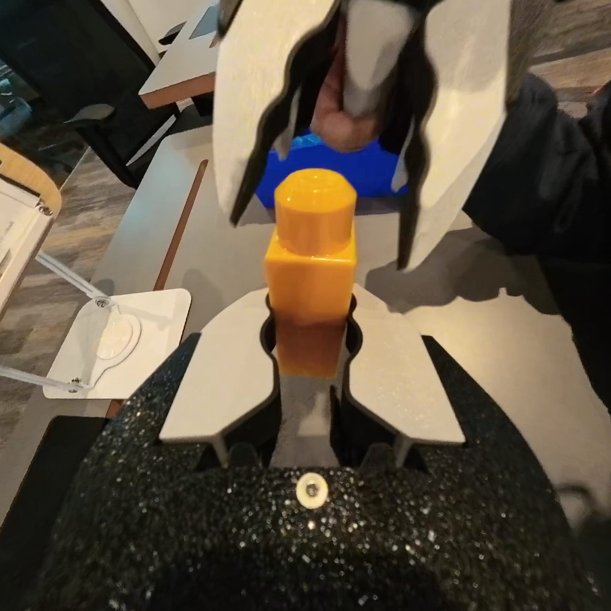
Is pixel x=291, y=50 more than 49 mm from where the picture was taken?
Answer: Yes
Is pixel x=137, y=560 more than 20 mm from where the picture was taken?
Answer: Yes
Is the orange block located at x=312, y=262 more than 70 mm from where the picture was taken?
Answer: Yes
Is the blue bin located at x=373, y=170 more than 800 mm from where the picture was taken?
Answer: No
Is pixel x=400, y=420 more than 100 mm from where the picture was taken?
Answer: No
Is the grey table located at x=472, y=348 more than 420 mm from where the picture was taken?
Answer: No
